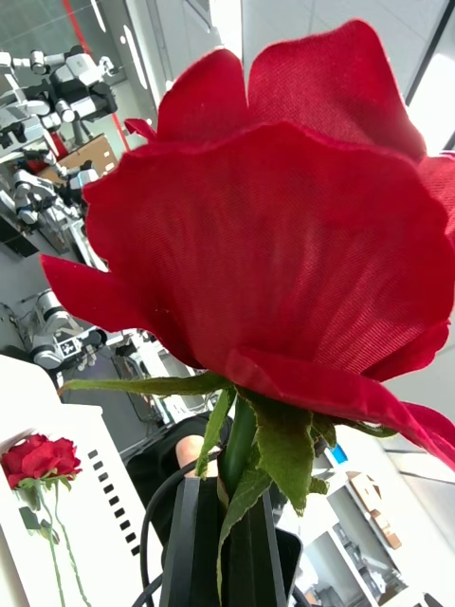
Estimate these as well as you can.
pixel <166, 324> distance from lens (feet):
0.3
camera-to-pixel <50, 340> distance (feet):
6.9
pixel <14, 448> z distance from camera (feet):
1.9
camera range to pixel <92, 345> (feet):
6.5
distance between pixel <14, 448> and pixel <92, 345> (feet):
4.7
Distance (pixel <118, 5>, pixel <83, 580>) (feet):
22.5
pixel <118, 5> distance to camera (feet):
17.5
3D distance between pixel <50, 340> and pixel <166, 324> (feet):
7.3
